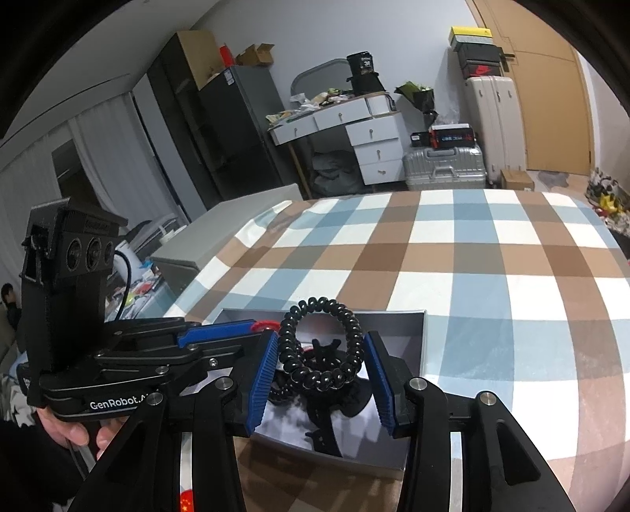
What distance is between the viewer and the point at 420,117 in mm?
1450

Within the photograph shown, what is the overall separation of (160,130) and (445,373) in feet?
11.002

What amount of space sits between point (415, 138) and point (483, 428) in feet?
5.003

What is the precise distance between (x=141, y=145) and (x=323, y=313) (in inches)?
144.86

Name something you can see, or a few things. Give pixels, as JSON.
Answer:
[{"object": "box", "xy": [417, 347]}, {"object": "black spiral hair tie", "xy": [320, 347]}]

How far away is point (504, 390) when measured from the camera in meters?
0.126

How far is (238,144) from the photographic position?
182.5 centimetres

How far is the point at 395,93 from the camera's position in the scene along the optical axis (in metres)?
1.371

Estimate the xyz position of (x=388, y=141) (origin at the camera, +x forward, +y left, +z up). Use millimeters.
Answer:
(1383, -438, 863)

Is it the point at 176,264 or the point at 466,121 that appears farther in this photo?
the point at 466,121

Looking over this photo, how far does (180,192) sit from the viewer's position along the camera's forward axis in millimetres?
2644

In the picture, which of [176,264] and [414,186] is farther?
[414,186]

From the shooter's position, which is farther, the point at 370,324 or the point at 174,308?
the point at 174,308

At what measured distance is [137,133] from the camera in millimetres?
2140

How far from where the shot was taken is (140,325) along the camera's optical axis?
14.4cm

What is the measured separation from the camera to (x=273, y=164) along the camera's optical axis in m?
1.833

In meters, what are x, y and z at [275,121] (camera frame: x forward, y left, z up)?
(1.678, 0.371, 1.237)

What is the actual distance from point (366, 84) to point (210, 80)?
136.4cm
